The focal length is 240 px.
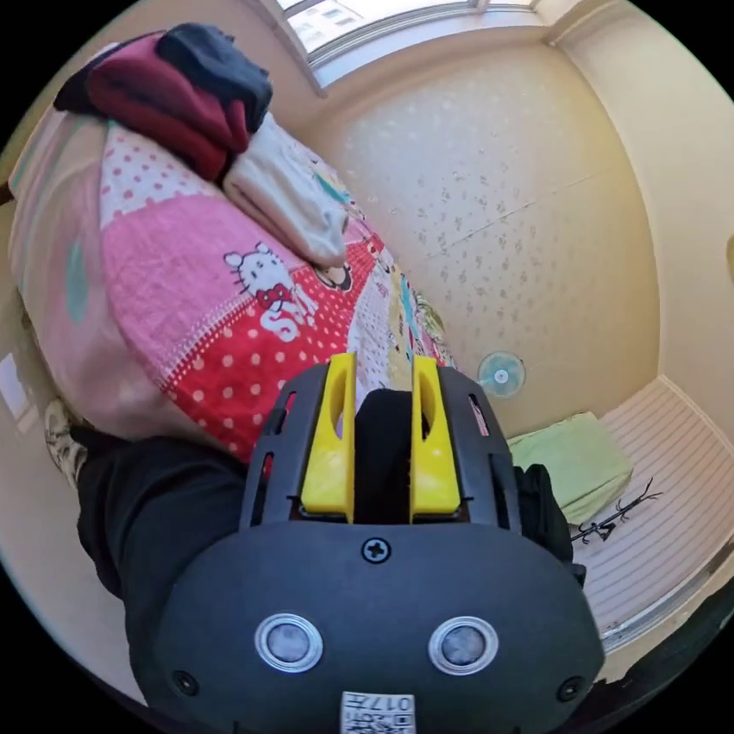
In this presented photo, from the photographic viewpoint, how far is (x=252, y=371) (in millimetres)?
208

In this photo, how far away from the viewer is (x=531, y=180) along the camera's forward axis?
1222 mm

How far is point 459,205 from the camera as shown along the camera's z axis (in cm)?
147.1

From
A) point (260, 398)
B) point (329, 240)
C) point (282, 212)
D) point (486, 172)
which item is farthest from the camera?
point (486, 172)

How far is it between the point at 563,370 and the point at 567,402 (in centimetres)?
47.2

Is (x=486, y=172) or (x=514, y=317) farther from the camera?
(x=514, y=317)

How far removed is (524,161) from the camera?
115.9 cm

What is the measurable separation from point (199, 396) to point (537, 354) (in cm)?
247.1

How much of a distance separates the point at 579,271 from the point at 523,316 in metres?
0.68

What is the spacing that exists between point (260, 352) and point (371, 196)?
71.87 inches

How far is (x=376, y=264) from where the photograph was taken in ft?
3.36

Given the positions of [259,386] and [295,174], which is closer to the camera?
[259,386]

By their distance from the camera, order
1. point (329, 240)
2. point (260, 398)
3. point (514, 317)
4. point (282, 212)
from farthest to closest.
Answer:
1. point (514, 317)
2. point (329, 240)
3. point (282, 212)
4. point (260, 398)

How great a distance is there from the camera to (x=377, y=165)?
1.42 meters

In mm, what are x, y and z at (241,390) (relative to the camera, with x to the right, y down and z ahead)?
(-112, 21, 200)

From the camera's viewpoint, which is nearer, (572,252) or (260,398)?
(260,398)

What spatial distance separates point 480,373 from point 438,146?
183.4cm

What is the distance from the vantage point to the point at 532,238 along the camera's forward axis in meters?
1.45

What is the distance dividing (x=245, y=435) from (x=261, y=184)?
13.19 inches

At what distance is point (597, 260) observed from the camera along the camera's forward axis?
135.9cm

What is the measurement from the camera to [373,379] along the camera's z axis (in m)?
0.39

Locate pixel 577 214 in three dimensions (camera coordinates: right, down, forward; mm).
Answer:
(1660, -1229, 1231)

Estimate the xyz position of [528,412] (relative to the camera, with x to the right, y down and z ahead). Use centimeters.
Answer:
(174.0, 51.0, 225.2)
